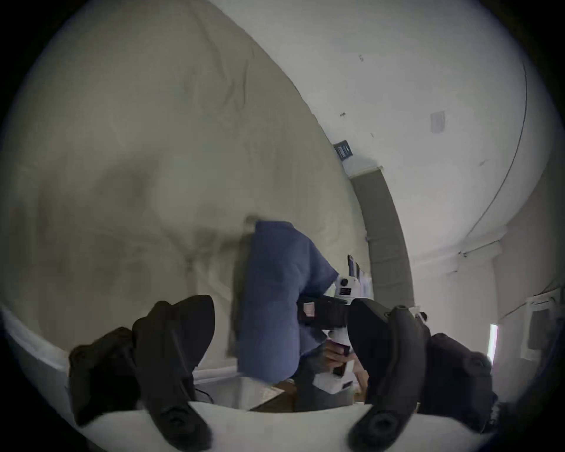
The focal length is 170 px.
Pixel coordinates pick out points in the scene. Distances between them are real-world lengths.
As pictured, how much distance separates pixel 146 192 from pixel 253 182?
0.139m

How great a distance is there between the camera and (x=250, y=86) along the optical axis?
0.273 meters

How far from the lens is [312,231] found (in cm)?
35.1

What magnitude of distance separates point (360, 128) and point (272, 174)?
1.165m

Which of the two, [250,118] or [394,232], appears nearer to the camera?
[250,118]

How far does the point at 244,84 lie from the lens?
25.7 centimetres

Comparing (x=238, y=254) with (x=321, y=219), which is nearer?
(x=238, y=254)

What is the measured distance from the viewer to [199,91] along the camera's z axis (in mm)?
154

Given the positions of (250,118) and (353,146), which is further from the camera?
(353,146)

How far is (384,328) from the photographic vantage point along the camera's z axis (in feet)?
0.199

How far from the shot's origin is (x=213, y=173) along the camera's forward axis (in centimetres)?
16.2

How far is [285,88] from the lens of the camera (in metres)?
0.524

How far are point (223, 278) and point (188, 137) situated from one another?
5.82 inches

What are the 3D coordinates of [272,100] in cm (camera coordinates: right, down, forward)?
(-2.6, -32.9, 35.6)

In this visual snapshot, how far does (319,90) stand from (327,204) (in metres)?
0.846

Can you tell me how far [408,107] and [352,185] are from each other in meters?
0.821

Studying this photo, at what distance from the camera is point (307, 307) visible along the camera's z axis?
0.207 meters

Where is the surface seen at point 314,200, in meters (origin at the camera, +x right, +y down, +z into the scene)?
(0.079, -0.066, 0.411)

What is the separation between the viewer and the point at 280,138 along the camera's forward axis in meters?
0.329

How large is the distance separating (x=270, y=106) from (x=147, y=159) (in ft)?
1.105

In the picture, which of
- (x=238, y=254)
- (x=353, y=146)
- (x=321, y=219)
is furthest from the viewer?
(x=353, y=146)

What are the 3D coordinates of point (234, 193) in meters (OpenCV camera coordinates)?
(-0.056, -0.038, 0.183)

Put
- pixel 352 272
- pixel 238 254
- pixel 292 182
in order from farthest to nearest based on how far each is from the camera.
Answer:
1. pixel 352 272
2. pixel 292 182
3. pixel 238 254
